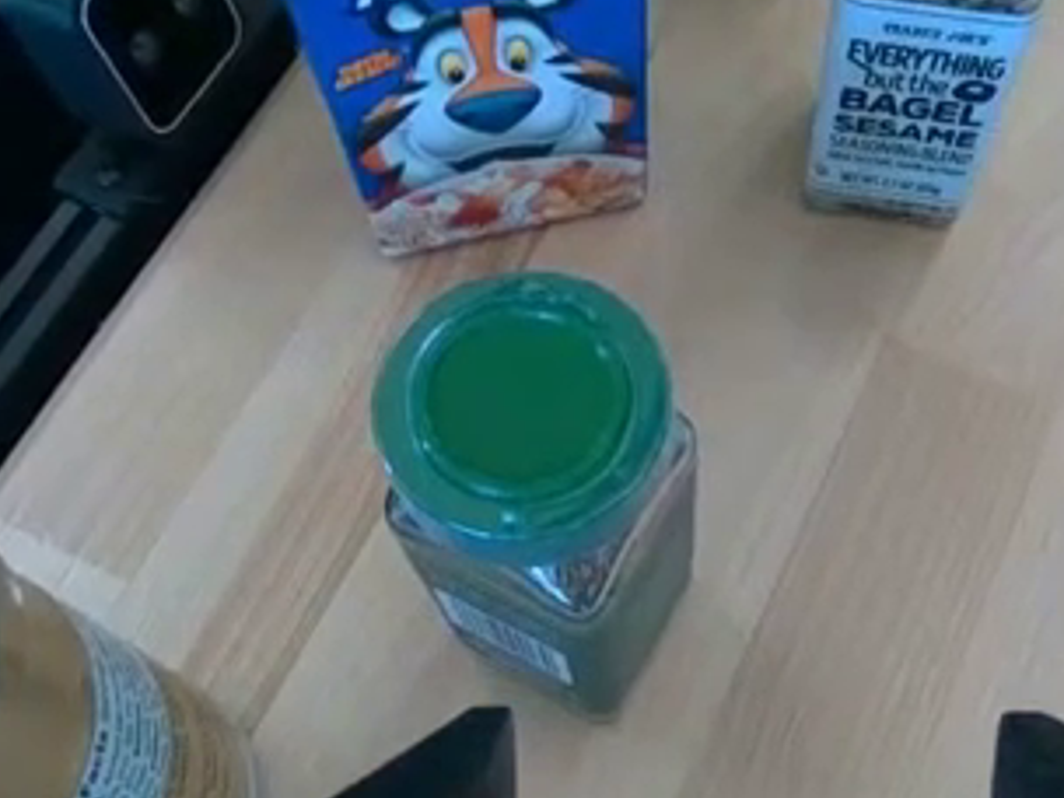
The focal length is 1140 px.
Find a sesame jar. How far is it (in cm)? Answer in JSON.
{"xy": [922, 71], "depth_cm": 25.0}
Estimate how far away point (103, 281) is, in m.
0.302
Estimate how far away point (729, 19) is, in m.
0.328
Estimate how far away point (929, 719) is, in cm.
25.8
